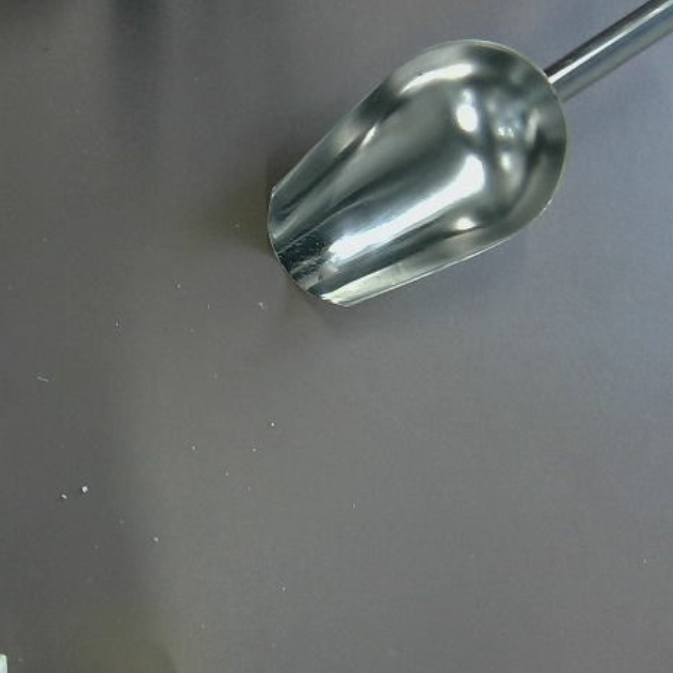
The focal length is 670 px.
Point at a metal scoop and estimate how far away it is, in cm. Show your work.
Position in the image: (428, 164)
Opposite edges: (435, 47), (556, 187)
Span in pixels = sqrt((556 - 435)^2 + (187 - 47)^2) = 185 px
Actual span: about 8.8 cm
Depth = focal length * actual span / span in pixels = 670 * 8.8 / 185 = 31.9 cm
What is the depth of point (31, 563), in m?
0.345
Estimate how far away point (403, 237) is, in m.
0.333
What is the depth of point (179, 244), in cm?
34.7
